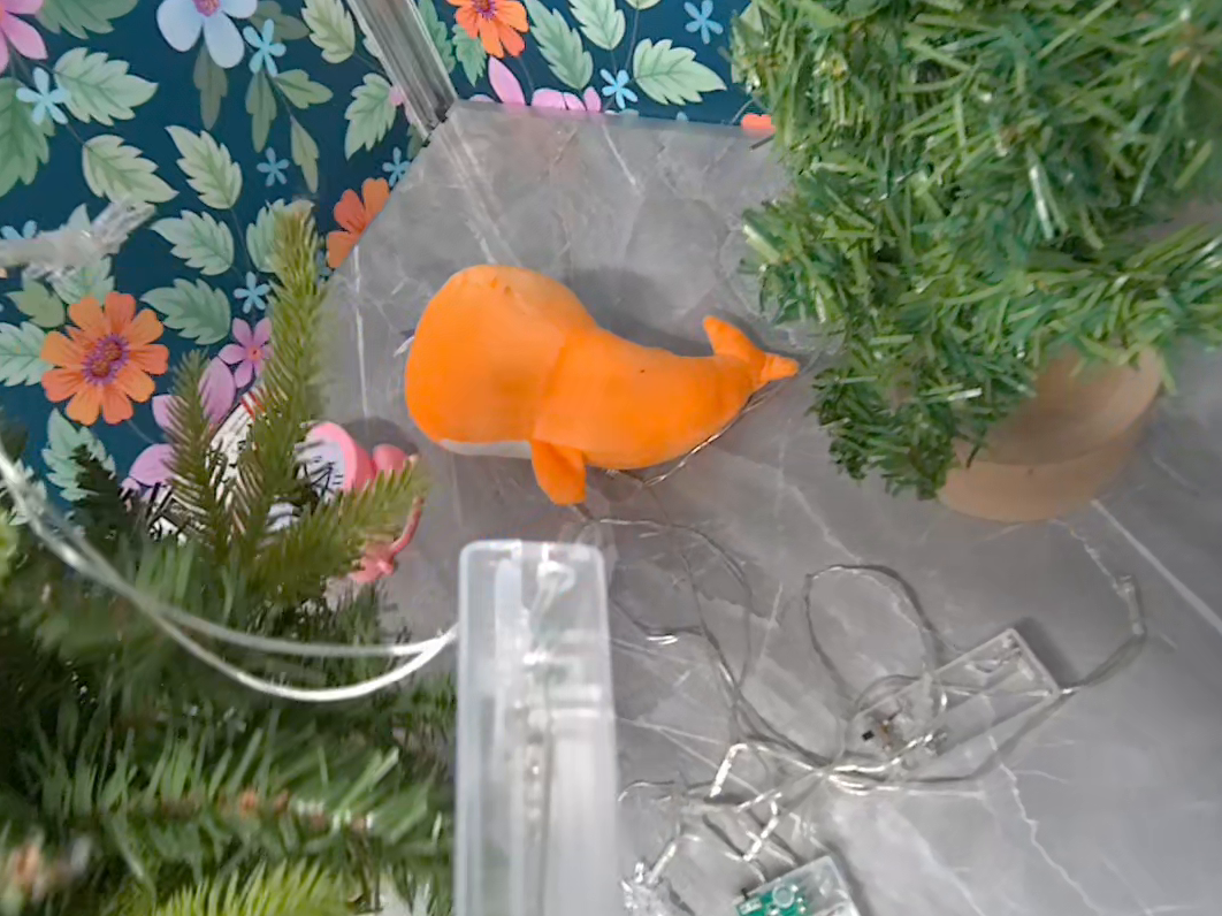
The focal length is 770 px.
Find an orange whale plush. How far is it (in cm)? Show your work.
Pixel: (552, 378)
Opposite edges: (408, 352), (719, 431)
Apparent size = sqrt((719 - 408)^2 + (431 - 352)^2) = 321 px
Actual size ≈ 18.9 cm
Depth = focal length * actual size / apparent size = 770 * 18.9 / 321 = 45.3 cm
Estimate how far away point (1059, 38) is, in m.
0.171
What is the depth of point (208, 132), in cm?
63.2
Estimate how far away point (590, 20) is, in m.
0.572
